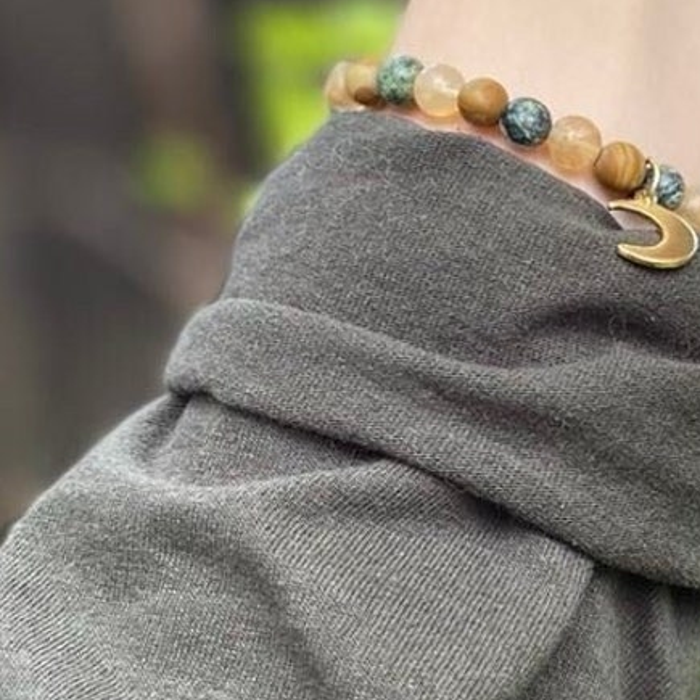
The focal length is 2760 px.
The bracelet at (535, 132) sits 446 mm from the camera.
Along the camera's viewing axis, the gold crescent moon charm is 440 mm out.
Relative to the camera, point (275, 312) sits at a depth of 435 mm.
The gold crescent moon charm at (668, 240) and the bracelet at (535, 132) are 28 mm apart.
Along the camera's viewing axis, point (248, 292) is 447 mm out.
